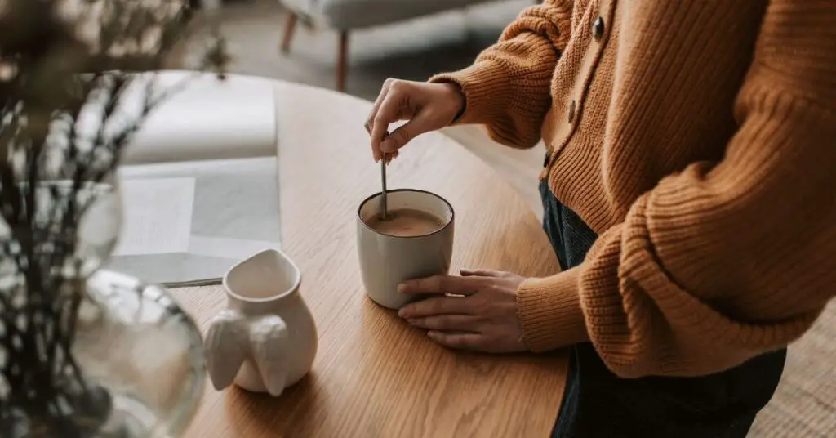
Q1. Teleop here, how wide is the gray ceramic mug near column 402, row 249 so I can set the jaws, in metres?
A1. 0.096 m

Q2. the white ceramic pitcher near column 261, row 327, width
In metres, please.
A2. 0.087 m

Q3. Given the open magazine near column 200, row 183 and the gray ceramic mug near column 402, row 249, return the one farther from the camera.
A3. The open magazine

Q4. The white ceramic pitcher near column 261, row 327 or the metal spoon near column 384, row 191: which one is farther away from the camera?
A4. The metal spoon

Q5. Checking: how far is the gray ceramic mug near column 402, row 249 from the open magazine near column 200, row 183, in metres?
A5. 0.332 m

